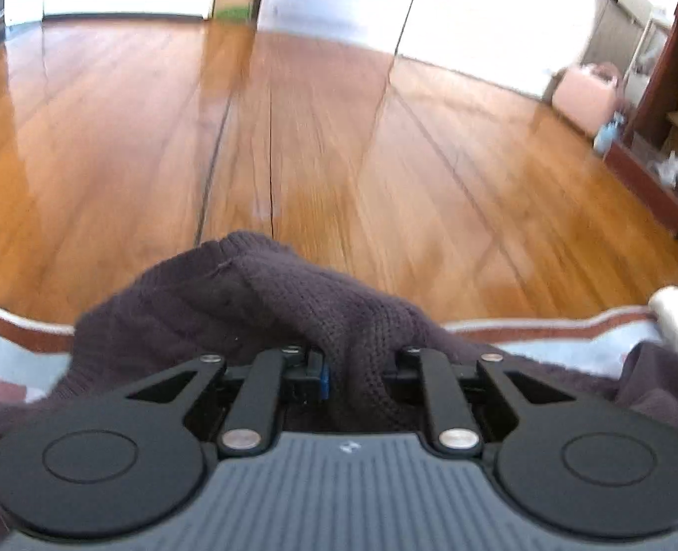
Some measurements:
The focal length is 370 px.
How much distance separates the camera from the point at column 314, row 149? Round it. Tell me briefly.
19 inches, roughly.
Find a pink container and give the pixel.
column 587, row 92
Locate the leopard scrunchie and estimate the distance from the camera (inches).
This image doesn't seem to have a leopard scrunchie in it.
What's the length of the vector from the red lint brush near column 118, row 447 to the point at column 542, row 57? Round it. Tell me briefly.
This image doesn't seem to have a red lint brush in it.
